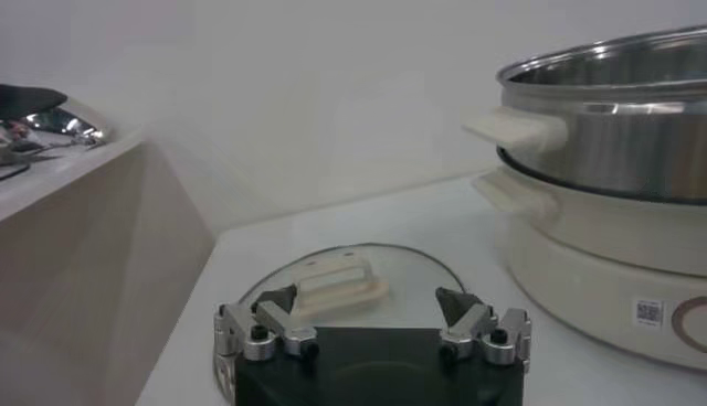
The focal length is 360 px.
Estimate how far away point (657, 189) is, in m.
0.224
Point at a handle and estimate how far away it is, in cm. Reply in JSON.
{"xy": [514, 128], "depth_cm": 26.9}
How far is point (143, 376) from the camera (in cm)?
80.0
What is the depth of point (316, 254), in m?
0.530
